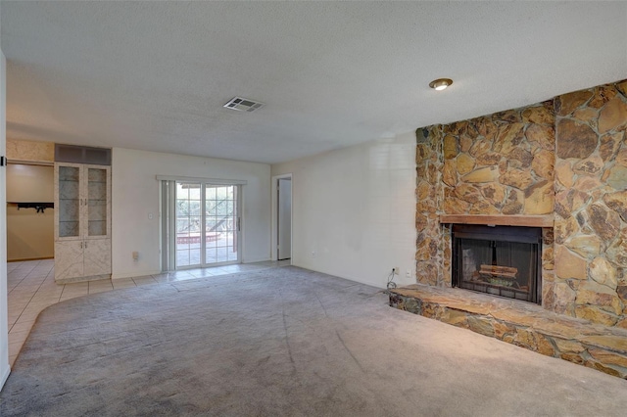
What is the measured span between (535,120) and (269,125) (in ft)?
10.3

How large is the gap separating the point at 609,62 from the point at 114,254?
7078 mm

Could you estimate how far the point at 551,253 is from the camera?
331cm

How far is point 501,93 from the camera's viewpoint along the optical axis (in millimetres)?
3021

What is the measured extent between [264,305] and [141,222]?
3.40 meters

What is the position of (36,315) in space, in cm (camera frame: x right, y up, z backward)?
(-328, -127, -362)

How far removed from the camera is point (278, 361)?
2533 millimetres

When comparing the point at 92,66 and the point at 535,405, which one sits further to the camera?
the point at 92,66

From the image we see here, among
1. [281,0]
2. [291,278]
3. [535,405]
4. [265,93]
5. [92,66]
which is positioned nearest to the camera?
[281,0]

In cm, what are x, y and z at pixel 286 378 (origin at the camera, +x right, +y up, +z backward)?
(-20, -127, -229)

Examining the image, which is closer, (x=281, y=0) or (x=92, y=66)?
(x=281, y=0)

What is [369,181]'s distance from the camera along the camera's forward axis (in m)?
5.09

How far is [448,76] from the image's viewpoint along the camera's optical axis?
103 inches

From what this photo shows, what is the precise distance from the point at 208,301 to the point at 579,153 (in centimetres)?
458

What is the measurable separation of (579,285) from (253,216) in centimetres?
594

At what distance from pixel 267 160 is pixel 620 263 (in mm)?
5831

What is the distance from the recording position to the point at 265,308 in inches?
152

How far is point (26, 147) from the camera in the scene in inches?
203

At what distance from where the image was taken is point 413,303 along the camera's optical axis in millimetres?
3684

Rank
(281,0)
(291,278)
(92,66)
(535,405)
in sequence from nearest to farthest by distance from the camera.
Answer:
(281,0) → (535,405) → (92,66) → (291,278)

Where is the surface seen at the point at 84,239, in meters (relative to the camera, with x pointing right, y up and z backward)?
(-4.08, -0.55, -5.44)

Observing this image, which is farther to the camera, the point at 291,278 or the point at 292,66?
the point at 291,278

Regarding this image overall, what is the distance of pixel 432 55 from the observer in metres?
2.25
